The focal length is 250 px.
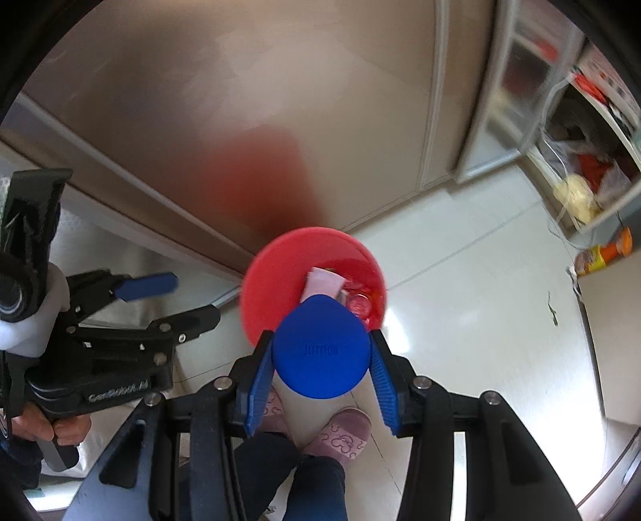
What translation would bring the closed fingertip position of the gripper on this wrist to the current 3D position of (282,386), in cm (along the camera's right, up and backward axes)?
(-10.2, -24.5, -43.1)

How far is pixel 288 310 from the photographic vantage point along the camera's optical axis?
20.10 inches

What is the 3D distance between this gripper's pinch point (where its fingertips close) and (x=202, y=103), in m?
0.22

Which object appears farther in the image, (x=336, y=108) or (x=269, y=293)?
(x=269, y=293)

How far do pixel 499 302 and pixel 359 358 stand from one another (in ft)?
1.85

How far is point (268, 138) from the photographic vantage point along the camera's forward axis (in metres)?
0.24

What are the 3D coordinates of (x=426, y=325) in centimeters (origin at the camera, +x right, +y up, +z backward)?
(23.6, -11.7, -51.5)

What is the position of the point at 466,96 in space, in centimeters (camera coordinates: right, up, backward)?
(23.0, 28.4, -26.4)

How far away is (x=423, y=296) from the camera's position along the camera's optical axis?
20.91 inches

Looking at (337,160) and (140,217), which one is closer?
(140,217)

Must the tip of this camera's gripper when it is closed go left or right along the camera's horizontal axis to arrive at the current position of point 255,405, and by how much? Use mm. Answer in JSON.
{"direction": "left", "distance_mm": 24}

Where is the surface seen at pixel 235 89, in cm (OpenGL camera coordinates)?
(-7.9, 16.6, -16.5)

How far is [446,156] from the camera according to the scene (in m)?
0.42

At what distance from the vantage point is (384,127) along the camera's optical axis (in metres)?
0.29

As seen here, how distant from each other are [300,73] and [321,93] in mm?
38

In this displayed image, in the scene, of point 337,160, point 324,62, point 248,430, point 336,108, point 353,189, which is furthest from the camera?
point 353,189

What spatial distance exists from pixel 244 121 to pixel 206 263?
26.3 centimetres

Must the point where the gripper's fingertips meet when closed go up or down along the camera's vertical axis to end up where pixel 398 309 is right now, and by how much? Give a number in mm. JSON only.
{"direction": "down", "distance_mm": 46}

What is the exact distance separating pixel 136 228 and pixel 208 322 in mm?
202

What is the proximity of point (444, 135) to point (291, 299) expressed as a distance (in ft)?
1.47

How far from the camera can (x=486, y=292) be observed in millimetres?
494

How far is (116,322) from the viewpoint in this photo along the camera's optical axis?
372mm

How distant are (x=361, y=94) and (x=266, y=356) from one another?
0.28 m

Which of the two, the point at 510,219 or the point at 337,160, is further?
the point at 510,219

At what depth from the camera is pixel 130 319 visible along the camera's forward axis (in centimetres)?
40.3

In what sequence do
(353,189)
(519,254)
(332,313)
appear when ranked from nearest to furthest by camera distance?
(332,313)
(353,189)
(519,254)

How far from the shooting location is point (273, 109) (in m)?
0.21
